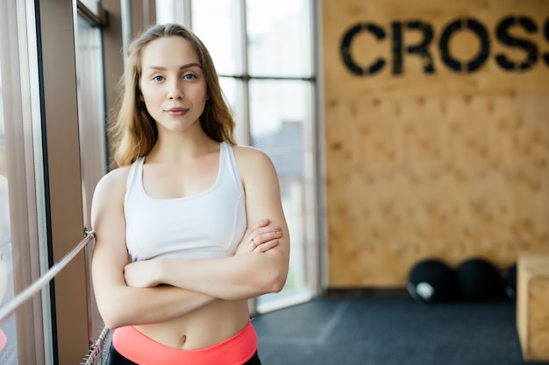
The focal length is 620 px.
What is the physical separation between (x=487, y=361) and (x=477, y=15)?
2.79m

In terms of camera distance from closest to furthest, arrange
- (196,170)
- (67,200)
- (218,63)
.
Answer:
(196,170) < (67,200) < (218,63)

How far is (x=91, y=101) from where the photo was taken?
2691mm

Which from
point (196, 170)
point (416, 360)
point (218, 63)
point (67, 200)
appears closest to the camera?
point (196, 170)

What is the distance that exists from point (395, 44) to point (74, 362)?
3.78 metres

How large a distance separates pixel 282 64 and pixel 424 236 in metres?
1.84

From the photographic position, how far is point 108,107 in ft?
9.39

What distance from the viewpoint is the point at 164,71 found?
151 cm

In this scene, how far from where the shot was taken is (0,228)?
1693 millimetres

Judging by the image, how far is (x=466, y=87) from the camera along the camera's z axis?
199 inches

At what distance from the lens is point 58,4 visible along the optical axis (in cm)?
191

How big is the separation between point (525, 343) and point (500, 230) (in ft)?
5.22

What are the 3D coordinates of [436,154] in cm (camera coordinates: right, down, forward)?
(134, -23, 511)

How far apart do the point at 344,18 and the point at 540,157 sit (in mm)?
1977

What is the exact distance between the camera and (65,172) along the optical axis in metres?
1.93

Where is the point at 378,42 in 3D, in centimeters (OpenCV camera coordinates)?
(85, -115, 504)

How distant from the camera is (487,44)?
5.03 m

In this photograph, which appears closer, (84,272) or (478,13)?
(84,272)

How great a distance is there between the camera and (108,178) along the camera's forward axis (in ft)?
5.08

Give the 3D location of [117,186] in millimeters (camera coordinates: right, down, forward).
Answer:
(-389, 9, 1535)

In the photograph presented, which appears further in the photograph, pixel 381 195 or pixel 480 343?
pixel 381 195

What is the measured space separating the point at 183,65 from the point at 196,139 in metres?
0.20

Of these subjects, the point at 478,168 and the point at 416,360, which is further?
the point at 478,168
